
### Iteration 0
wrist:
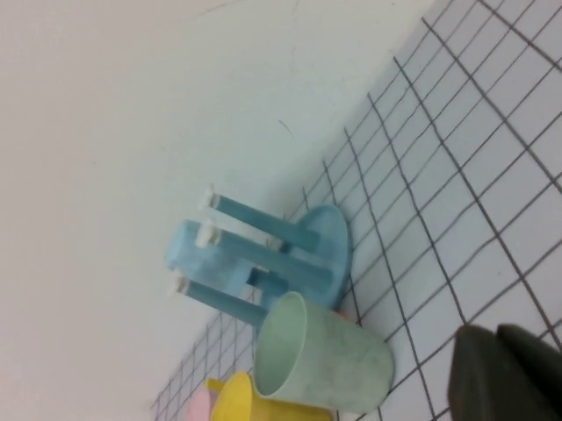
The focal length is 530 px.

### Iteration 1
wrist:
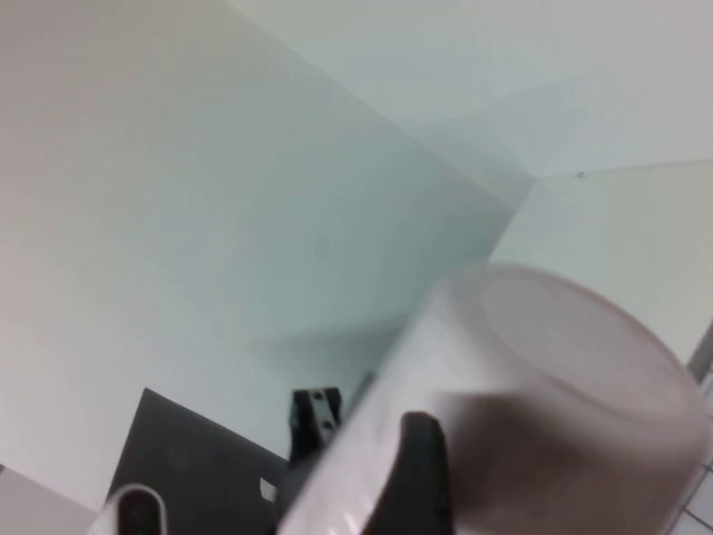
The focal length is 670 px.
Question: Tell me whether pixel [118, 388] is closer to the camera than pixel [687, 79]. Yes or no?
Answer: no

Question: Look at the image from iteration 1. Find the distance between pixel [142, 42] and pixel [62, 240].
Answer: 13.0 in

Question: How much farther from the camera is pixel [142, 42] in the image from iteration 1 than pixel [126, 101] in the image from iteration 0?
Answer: 18.1 in

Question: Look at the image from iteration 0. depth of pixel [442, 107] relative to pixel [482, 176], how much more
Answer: 3.1 in

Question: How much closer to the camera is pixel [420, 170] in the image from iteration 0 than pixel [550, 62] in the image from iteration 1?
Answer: 10.5 in

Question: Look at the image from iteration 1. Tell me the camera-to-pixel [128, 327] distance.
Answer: 43.5 in

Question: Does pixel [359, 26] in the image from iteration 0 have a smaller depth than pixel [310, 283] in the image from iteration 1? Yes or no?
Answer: yes

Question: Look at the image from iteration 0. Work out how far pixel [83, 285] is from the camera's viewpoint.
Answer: 27.9 in

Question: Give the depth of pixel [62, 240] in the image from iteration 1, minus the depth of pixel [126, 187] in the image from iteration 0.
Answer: 17.3 in

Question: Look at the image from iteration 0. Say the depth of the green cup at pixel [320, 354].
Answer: 13.3 in

